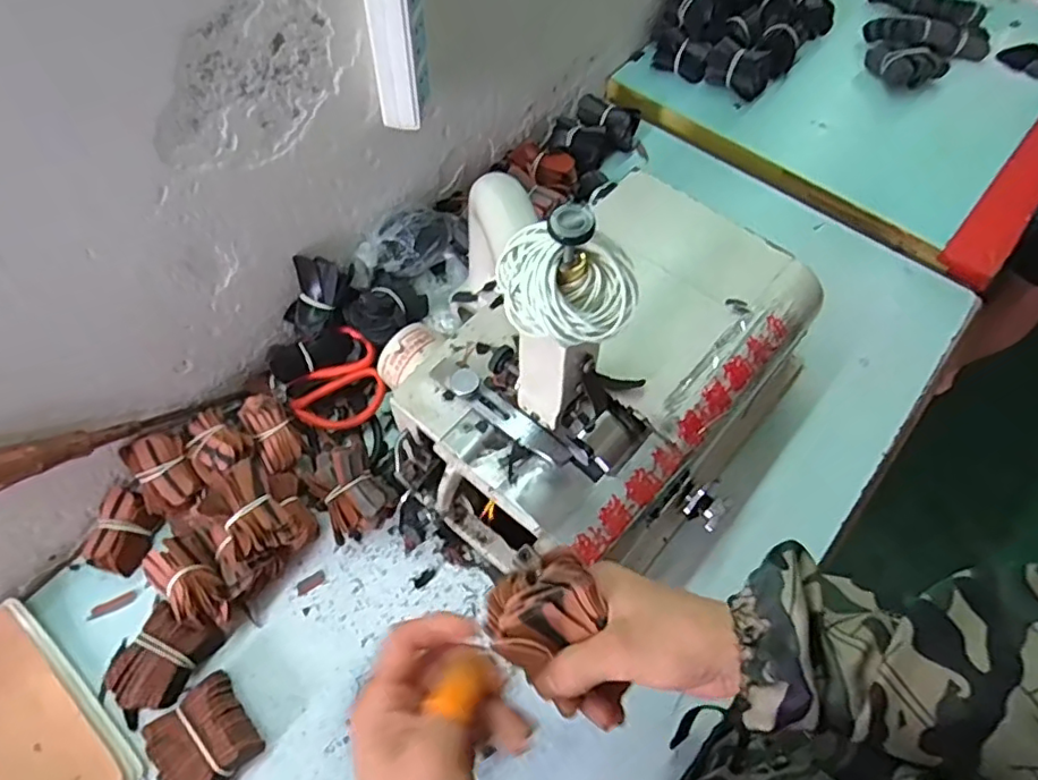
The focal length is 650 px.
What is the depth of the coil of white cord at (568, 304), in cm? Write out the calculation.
Opposite edges: (495, 283), (636, 283)
True size ≈ 7.5 cm
Size in pixels = 636 - 495 = 141 px
Depth = focal length × true size / size in pixels = 650 × 7.5 / 141 = 34.6 cm
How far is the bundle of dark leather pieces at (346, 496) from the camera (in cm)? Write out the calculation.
Opposite edges: (325, 449), (371, 531)
True size ≈ 8.8 cm
Size in pixels = √((371 - 325)² + (531 - 449)²) = 94 px
Depth = focal length × true size / size in pixels = 650 × 8.8 / 94 = 60.9 cm
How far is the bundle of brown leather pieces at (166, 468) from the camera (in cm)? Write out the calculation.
Opposite edges: (144, 435), (181, 510)
True size ≈ 7.7 cm
Size in pixels = √((181 - 144)² + (510 - 435)²) = 84 px
Depth = focal length × true size / size in pixels = 650 × 7.7 / 84 = 59.6 cm
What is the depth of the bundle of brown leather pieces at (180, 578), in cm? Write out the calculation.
Opposite edges: (160, 541), (226, 621)
True size ≈ 8.9 cm
Size in pixels = √((226 - 160)² + (621 - 541)²) = 104 px
Depth = focal length × true size / size in pixels = 650 × 8.9 / 104 = 55.6 cm
